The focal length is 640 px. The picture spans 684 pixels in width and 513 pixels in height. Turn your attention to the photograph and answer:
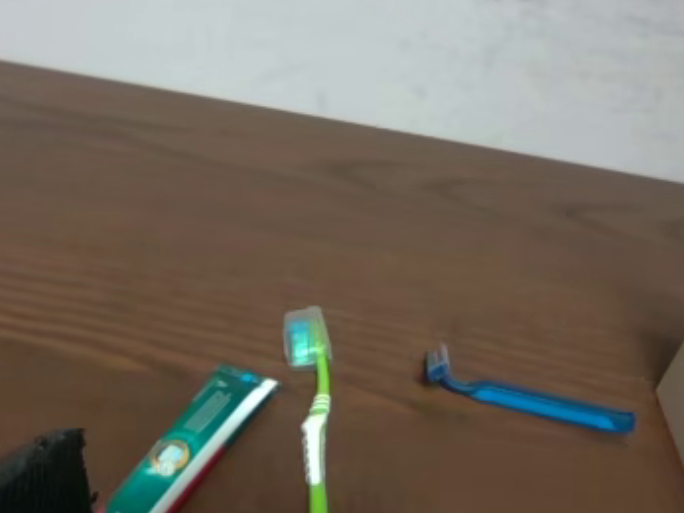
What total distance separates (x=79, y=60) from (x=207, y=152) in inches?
7.47

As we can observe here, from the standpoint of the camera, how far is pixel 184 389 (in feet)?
1.043

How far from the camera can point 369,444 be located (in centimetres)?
30.4

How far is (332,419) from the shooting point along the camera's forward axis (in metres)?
0.314

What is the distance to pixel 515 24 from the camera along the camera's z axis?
543 mm

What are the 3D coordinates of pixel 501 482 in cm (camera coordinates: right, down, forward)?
(7.4, 10.5, 29.7)

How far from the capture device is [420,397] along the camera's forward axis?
1.093 ft

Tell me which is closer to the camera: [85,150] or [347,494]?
[347,494]

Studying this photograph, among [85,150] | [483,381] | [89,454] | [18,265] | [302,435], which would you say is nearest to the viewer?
[89,454]

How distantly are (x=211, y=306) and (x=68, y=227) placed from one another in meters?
0.116

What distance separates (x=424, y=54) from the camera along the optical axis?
56.6cm

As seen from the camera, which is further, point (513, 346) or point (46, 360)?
point (513, 346)

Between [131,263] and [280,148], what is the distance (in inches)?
7.64

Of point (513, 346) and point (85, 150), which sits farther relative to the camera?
point (85, 150)

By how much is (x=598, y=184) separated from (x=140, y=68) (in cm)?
43.8

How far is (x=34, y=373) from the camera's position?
31.3cm

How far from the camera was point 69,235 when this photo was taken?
40.5 centimetres

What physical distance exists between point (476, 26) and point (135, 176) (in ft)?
1.022

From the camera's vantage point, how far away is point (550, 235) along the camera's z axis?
0.490 meters

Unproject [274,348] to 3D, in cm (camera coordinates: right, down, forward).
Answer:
(-3.5, 4.9, 34.9)

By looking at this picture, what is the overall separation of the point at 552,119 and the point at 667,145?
115 mm

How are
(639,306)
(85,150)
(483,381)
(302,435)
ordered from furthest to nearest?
(85,150), (639,306), (483,381), (302,435)

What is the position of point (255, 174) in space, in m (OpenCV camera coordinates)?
(-0.067, -0.064, 0.502)
